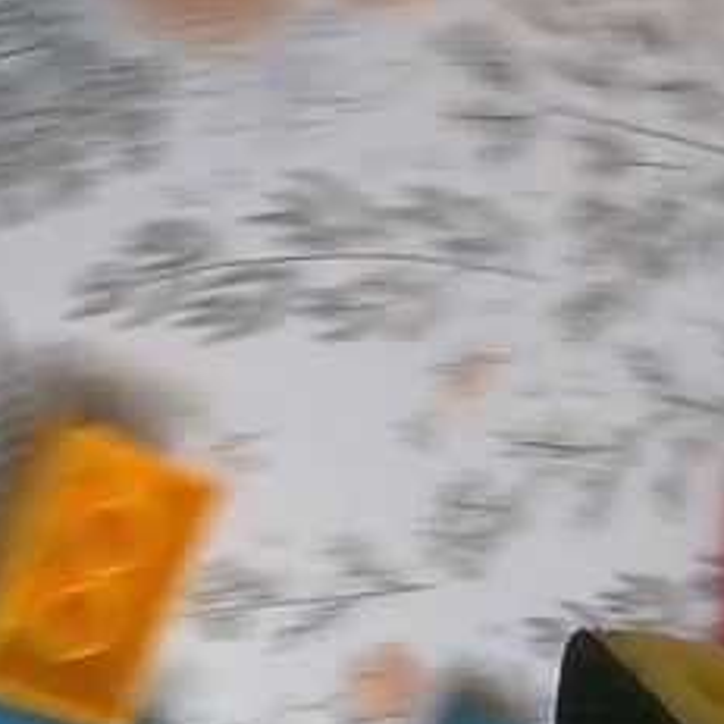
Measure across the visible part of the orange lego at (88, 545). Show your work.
Actual size ~ 4.9 cm
Edge pixels: (28, 708), (128, 441)
Apparent size = sqrt((128 - 28)**2 + (708 - 441)**2) = 285 px
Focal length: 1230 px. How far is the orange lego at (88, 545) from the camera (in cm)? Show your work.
Distance from the camera = focal length * actual size / apparent size = 1230 * 4.9 / 285 = 21.1 cm
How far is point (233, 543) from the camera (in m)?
0.250
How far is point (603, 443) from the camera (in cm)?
28.9
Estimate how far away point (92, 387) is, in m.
0.237
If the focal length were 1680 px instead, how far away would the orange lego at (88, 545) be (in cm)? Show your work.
Distance from the camera = focal length * actual size / apparent size = 1680 * 4.9 / 285 = 28.9 cm
